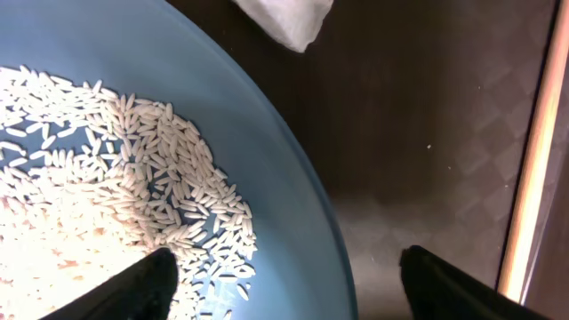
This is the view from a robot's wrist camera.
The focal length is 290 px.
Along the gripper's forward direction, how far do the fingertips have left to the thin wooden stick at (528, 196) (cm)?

2.8 centimetres

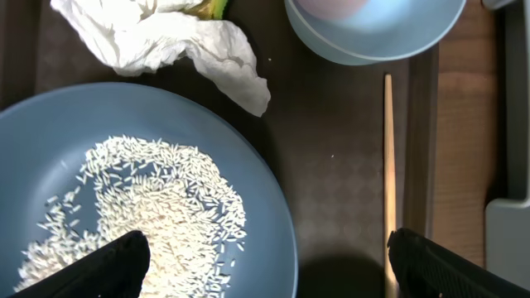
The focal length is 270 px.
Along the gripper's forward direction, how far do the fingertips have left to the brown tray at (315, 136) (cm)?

11.2 centimetres

